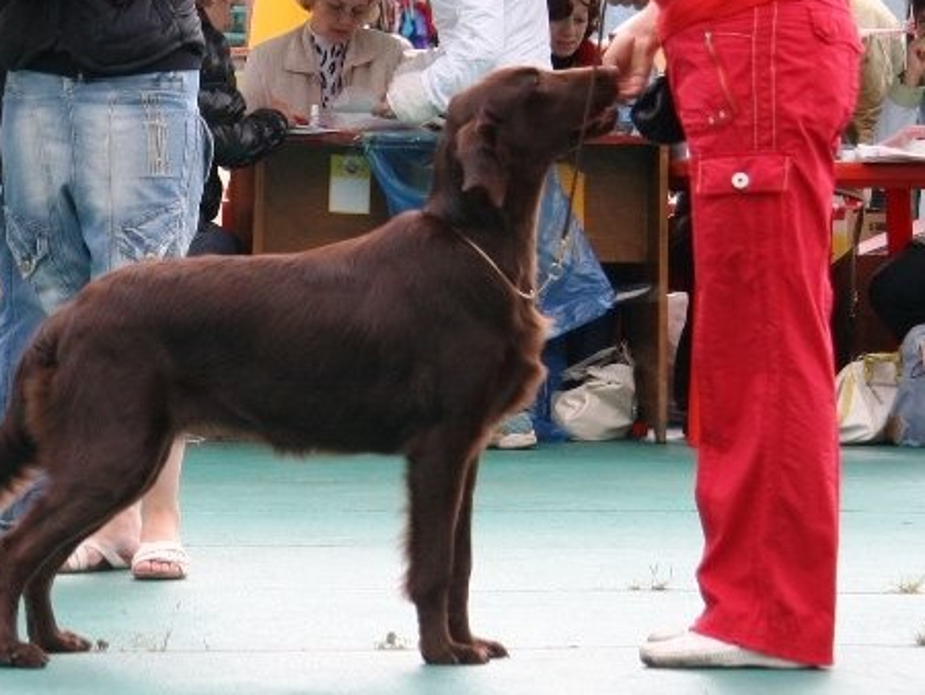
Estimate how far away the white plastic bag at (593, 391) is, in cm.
1477.6
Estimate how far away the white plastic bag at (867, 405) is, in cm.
1477.6
